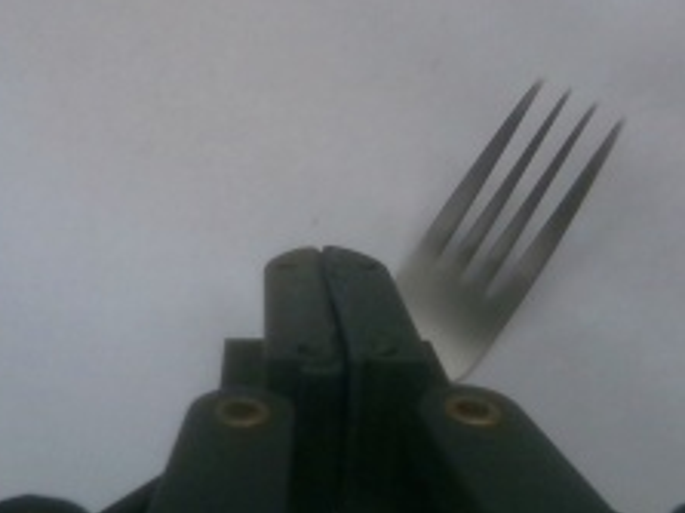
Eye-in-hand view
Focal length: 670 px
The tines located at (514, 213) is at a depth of 6.0 in.
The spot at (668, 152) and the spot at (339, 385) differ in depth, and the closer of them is the spot at (339, 385).
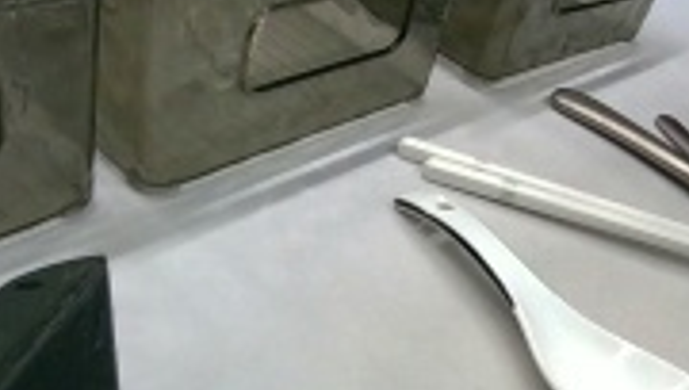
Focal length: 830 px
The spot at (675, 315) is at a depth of 11.3 in.
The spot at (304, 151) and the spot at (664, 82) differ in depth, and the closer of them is the spot at (304, 151).
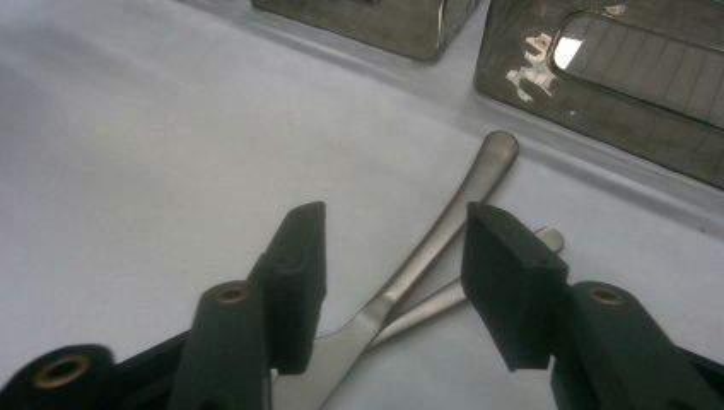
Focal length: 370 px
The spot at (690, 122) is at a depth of 5.9 in.
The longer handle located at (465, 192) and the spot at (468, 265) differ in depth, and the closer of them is the spot at (468, 265).
